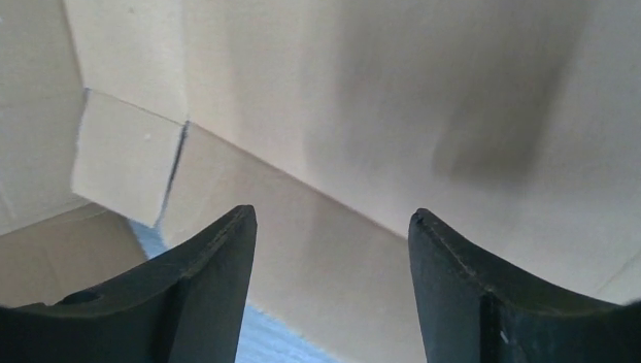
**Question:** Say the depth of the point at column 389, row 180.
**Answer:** 0.171 m

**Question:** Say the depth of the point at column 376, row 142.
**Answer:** 0.165 m

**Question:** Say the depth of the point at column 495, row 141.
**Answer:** 0.143 m

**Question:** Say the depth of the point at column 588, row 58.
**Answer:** 0.121 m

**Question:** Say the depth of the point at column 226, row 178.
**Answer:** 0.205 m

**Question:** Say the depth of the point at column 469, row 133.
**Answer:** 0.146 m

